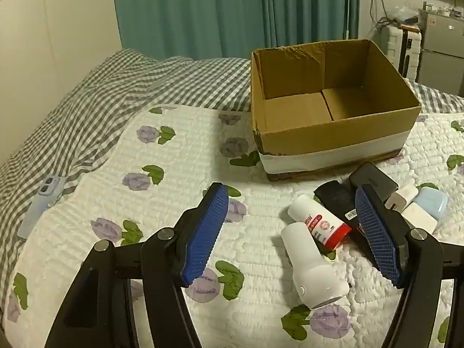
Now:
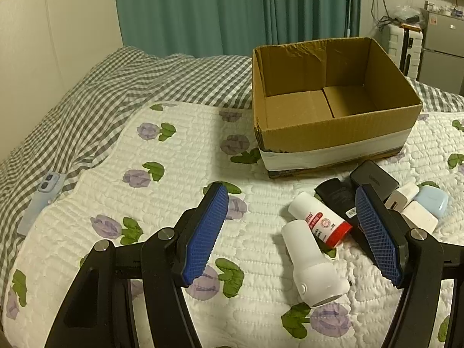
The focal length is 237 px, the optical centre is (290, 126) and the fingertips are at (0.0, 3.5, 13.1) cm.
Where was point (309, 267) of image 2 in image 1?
[309, 269]
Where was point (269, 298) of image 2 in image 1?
[269, 300]
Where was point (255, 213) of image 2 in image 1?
[254, 215]
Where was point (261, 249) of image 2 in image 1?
[261, 252]
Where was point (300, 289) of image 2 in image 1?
[299, 291]
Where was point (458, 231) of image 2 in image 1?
[457, 232]
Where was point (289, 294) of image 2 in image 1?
[289, 296]
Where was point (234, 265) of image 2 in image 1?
[234, 267]
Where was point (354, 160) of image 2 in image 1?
[354, 162]
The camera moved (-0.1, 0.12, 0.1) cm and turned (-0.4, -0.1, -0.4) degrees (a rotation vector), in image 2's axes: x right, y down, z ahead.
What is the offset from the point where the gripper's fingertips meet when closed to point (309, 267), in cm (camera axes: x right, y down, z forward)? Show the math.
Same point in image 1: (309, 269)
Lens distortion: too large to triangulate
Estimated depth ~ 19.8 cm
Right of the camera ~ 1.8 cm
Down from the camera ~ 13.4 cm
Offset = (right, down, depth) - fingertips = (1.8, 13.4, 19.8) - (0.0, 3.5, 13.1) = (1.8, 9.9, 6.7) cm
Between the fingers? no
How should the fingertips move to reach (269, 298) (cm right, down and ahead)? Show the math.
Same point in image 1: (269, 300)
Lens distortion: too large to triangulate
Estimated depth ~ 19.3 cm
Right of the camera ~ -2.1 cm
Down from the camera ~ 17.4 cm
Offset = (right, down, depth) - fingertips = (-2.1, 17.4, 19.3) - (0.0, 3.5, 13.1) = (-2.1, 13.9, 6.2) cm
Between the fingers? no
